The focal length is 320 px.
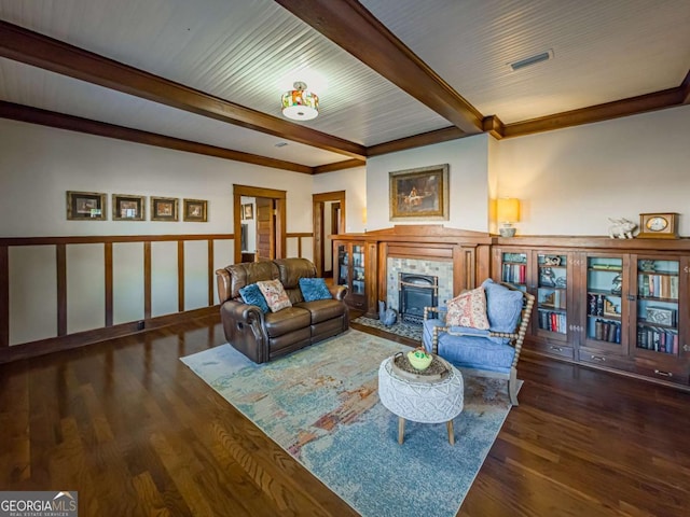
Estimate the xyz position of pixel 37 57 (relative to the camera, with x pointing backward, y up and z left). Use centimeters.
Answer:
(-232, 148, 226)

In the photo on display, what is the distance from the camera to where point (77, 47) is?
2457 mm

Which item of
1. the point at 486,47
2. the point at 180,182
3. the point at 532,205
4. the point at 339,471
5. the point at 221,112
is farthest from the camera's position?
the point at 180,182

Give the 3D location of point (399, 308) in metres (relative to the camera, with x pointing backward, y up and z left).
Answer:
(-5.02, -0.80, -0.87)

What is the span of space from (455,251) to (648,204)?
6.74 ft

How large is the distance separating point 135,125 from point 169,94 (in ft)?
5.90

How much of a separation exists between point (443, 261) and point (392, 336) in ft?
4.23

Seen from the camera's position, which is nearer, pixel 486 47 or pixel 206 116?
pixel 486 47

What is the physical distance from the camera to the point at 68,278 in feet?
13.2

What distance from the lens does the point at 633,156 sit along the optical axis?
350cm

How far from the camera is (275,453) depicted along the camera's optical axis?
2109 mm

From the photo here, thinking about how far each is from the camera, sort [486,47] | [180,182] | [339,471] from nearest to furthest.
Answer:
[339,471] < [486,47] < [180,182]

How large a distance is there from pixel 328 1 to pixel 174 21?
1.12 meters

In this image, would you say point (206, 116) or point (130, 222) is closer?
point (206, 116)

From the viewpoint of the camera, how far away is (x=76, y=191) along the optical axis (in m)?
4.06

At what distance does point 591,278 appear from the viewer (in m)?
3.51

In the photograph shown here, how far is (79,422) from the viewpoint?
7.96ft

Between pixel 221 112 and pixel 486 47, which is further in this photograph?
pixel 221 112

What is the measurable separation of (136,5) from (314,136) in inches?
103

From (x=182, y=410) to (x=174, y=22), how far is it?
9.53 ft

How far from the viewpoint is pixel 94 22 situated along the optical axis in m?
2.16

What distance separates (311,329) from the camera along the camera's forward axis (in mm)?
3930

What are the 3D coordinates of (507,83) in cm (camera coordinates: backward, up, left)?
(-307, 170, -158)
